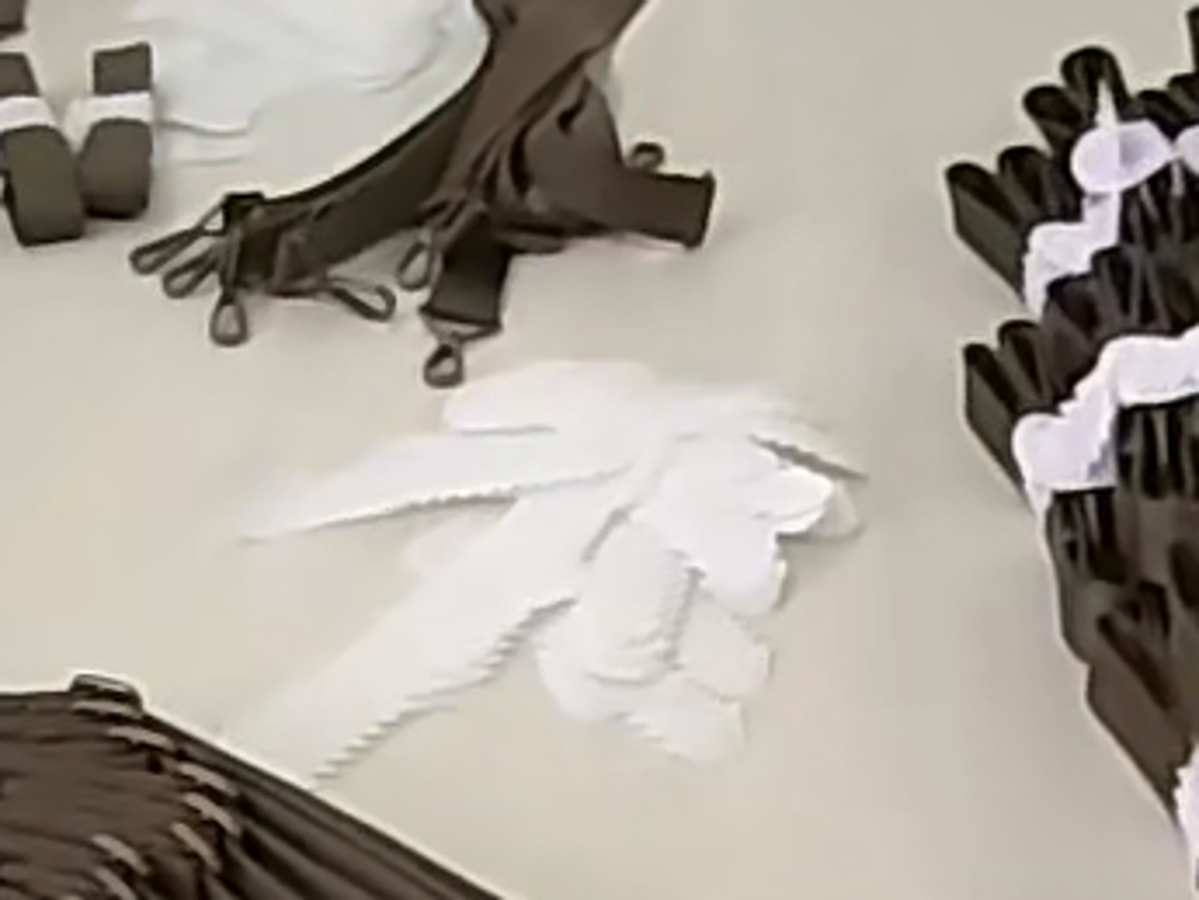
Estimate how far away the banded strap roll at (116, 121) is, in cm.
114.9
